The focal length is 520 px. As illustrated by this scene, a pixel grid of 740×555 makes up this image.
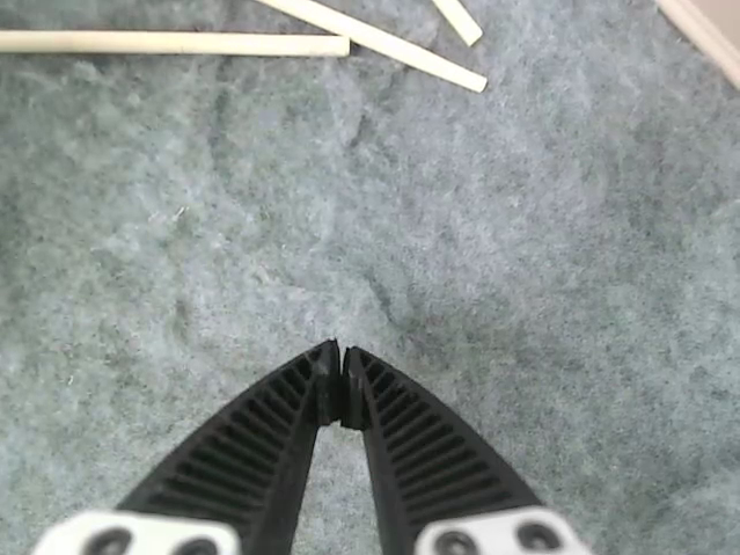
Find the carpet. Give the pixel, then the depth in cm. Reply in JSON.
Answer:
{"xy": [519, 231], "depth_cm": 16.3}

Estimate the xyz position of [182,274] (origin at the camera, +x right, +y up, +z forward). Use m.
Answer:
(-0.055, 0.001, 0.156)

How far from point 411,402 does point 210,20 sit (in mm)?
124

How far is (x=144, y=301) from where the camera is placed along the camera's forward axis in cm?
15.5

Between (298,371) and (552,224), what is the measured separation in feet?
0.310

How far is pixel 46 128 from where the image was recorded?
15.2 centimetres

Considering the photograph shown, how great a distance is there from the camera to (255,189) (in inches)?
6.16

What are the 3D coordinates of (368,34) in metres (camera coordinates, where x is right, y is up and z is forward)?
(0.000, 0.072, 0.156)

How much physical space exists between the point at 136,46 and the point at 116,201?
0.044 metres

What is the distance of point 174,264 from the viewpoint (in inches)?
6.13

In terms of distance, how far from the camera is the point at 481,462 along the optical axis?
8.8 centimetres

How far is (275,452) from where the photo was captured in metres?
0.091

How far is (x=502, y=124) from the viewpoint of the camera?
16.2 centimetres

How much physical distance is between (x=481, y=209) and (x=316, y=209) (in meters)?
0.051

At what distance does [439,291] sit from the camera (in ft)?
0.532
